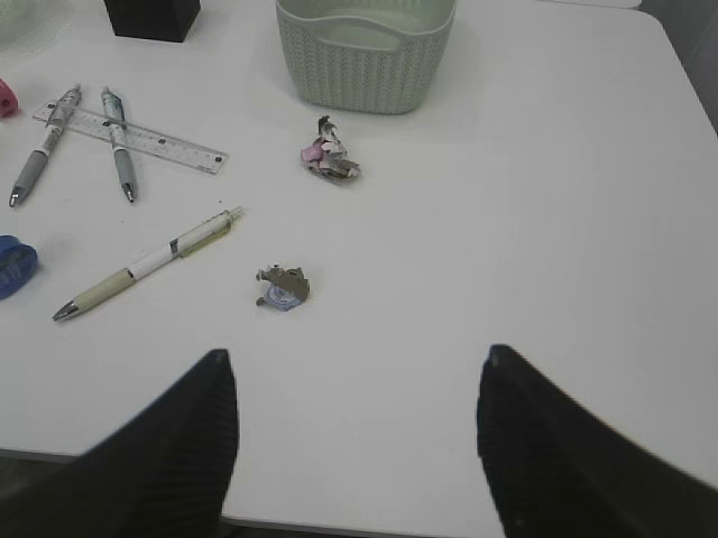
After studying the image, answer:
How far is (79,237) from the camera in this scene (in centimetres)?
42.1

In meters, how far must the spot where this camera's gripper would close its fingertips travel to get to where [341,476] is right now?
0.236

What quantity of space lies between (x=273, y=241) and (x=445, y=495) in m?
0.218

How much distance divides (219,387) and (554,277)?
368 mm

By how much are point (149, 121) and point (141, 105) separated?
2.5 centimetres

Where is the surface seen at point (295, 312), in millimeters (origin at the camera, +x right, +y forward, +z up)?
(-47, 394, -46)

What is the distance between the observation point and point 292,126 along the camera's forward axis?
511mm

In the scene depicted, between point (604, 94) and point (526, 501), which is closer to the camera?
point (526, 501)

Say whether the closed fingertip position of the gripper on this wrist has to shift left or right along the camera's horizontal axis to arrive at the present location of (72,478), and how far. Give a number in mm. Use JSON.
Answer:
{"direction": "left", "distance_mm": 37}

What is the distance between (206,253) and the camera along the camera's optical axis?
41.9 centimetres

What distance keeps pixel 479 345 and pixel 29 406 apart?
0.959ft

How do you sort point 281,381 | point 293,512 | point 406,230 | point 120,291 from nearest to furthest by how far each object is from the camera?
point 293,512 → point 281,381 → point 120,291 → point 406,230

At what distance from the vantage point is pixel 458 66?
0.584 meters

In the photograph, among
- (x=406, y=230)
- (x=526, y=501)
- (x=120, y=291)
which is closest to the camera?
(x=526, y=501)

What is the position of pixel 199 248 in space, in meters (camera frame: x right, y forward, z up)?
(-0.124, 0.421, -0.001)

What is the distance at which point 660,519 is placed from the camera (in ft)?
0.201

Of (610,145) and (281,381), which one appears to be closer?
(281,381)

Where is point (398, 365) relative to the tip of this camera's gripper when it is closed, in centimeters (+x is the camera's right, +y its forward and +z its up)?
(2.6, 25.3, -5.5)

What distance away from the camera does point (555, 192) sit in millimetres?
482

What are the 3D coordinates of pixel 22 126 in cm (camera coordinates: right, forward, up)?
(-29.7, 48.8, 10.7)

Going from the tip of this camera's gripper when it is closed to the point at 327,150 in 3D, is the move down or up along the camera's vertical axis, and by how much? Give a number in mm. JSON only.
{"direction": "up", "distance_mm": 107}

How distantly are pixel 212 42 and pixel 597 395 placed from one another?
0.492 metres

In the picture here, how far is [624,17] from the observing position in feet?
2.181

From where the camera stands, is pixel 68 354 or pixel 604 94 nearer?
pixel 68 354

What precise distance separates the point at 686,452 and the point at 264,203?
1.132 feet

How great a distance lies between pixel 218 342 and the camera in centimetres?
37.6

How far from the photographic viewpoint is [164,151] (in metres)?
0.475
